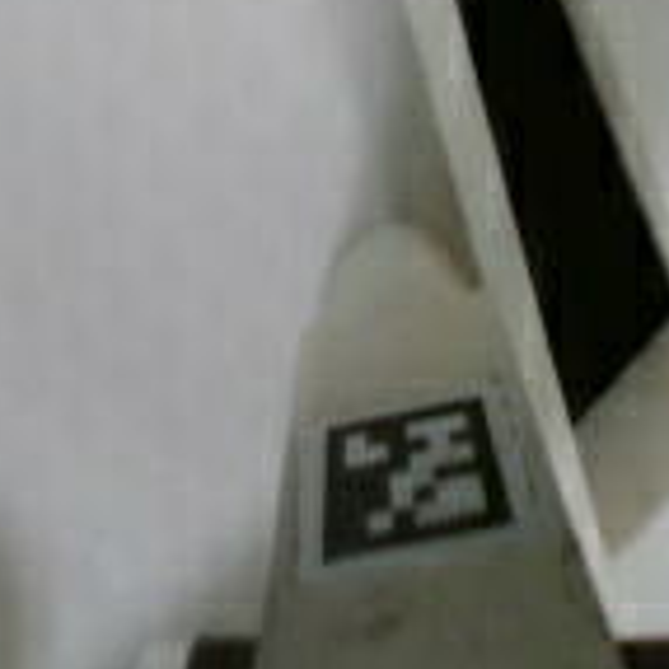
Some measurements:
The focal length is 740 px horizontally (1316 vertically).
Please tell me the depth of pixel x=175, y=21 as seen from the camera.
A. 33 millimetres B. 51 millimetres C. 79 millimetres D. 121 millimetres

D.

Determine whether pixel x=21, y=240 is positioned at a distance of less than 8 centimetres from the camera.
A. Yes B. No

B.

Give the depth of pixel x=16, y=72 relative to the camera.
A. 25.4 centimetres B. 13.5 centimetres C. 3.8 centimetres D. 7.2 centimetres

B.

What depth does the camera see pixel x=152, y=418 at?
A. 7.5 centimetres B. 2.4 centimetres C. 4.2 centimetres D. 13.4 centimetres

D.

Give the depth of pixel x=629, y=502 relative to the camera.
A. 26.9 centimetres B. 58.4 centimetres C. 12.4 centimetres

C.

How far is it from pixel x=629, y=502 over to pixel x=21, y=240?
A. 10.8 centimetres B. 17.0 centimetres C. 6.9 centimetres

A.

